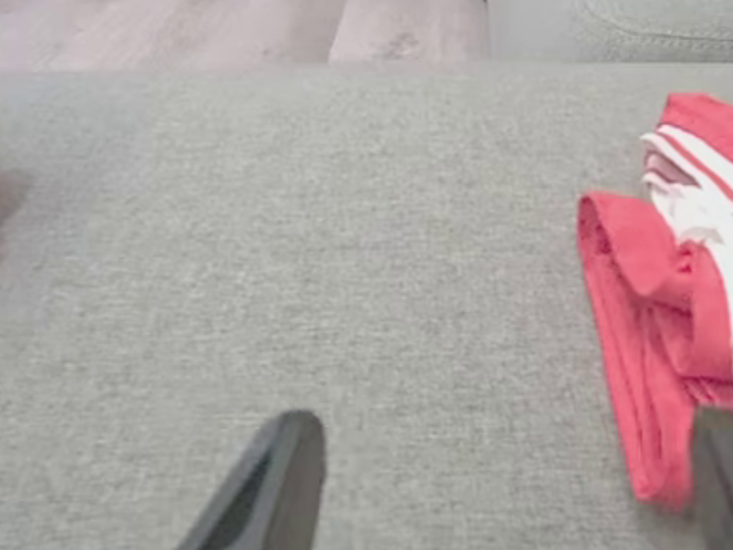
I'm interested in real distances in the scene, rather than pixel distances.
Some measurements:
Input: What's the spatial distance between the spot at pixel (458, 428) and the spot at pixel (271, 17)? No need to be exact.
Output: Roughly 165 centimeters
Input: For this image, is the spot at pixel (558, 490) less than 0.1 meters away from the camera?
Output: No
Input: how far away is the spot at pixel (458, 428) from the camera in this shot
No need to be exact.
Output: Roughly 20 centimeters
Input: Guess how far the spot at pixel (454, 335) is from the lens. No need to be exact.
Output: Roughly 23 centimeters
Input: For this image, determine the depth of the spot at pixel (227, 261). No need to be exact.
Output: Roughly 26 centimeters
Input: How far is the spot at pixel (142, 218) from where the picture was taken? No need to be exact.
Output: Roughly 29 centimeters
